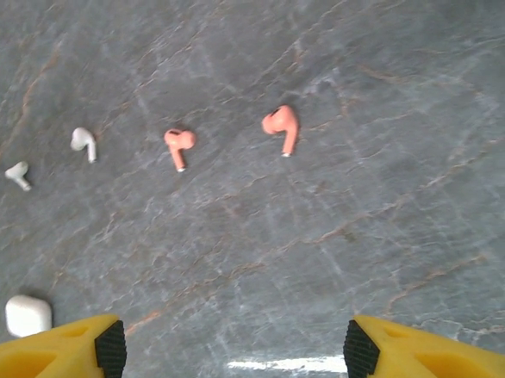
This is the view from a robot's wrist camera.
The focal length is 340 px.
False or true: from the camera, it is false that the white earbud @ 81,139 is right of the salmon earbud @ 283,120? true
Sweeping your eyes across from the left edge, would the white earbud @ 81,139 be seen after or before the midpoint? before
